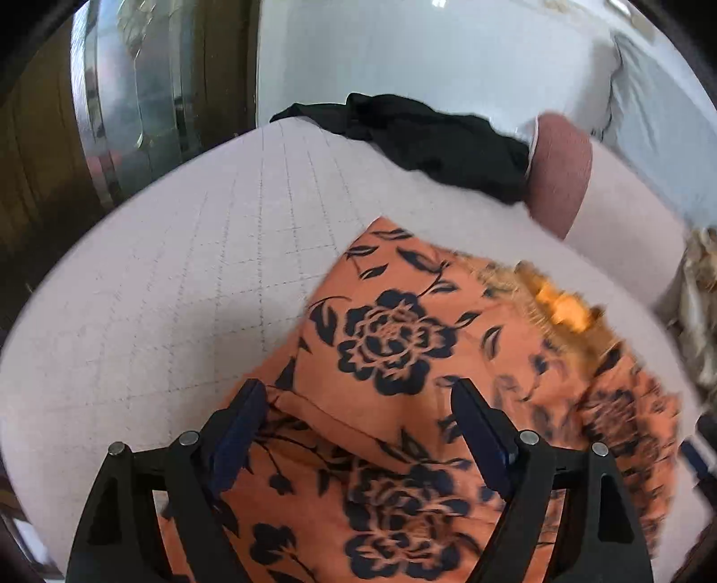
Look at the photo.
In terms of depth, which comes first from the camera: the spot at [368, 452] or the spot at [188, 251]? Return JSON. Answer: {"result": "spot at [368, 452]"}
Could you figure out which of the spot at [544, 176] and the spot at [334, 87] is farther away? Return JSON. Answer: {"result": "spot at [334, 87]"}
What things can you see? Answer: An orange floral cloth, a crumpled black cloth, a pale quilted bed, some cushions or pillows, a patterned glass panel and dark gripper fingers are in view.
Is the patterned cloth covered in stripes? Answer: No, the patterned cloth has a dark floral design.
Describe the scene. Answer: An orange cloth with dark flowers lies spread on a pale quilted bed, with dark gripper fingers in front of it. A crumpled black cloth rests farther back, near a cushion with pink and pale sections. Behind the bed are a light-coloured surface and, on the left, brown panels with patterned glass.
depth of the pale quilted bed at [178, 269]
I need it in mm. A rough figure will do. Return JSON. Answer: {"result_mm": 168}
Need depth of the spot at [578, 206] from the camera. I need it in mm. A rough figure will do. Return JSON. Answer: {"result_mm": 315}
